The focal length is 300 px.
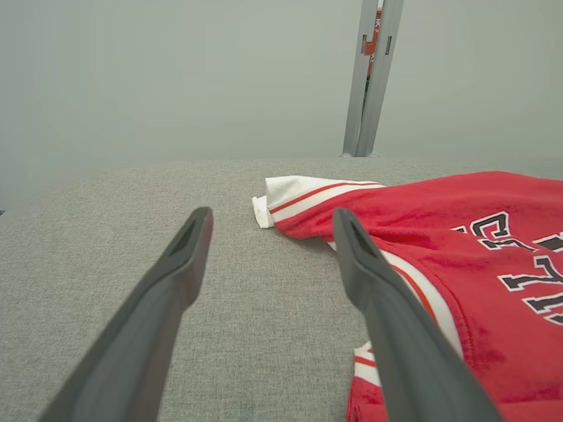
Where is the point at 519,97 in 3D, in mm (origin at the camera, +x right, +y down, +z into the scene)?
(543, -259, 688)

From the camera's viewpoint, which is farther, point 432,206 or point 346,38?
point 346,38

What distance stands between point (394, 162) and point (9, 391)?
0.445 m

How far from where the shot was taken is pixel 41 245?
267 mm

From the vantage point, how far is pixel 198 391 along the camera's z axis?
170 mm

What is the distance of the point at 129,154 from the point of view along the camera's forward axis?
0.718m

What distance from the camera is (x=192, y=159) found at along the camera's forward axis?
2.411 ft

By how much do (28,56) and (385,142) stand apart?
2.701 ft

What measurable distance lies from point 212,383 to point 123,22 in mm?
672

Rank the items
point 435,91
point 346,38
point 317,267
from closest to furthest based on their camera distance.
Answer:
1. point 317,267
2. point 346,38
3. point 435,91

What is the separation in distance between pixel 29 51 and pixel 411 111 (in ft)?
2.777

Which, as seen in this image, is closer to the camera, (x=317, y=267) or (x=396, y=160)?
(x=317, y=267)

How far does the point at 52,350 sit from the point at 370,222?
24.4cm

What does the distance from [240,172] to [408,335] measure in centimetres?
33.7

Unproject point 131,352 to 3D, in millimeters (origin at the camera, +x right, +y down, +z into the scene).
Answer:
(-30, 28, 58)

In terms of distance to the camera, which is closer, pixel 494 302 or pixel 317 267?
pixel 494 302

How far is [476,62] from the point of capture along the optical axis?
2.101ft

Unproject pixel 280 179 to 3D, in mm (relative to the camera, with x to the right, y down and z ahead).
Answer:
(-1, -27, 259)

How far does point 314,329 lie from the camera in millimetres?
203

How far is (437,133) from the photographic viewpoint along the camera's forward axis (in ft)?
2.399

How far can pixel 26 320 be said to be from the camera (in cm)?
20.2

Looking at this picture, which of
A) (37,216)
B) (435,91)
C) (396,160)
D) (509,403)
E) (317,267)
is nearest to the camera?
(509,403)

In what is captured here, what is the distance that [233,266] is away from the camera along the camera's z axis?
0.244 meters
